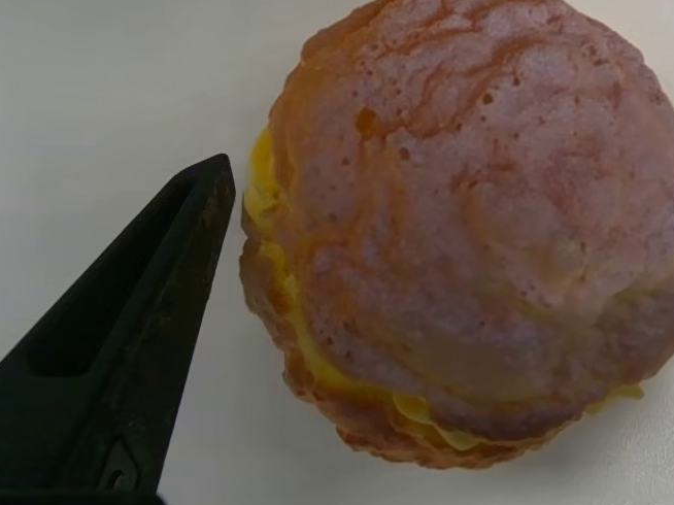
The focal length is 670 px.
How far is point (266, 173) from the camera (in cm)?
10.0
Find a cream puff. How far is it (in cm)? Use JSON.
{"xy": [476, 221], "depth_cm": 7.9}
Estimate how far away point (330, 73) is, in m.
0.089
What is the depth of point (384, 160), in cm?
8.3
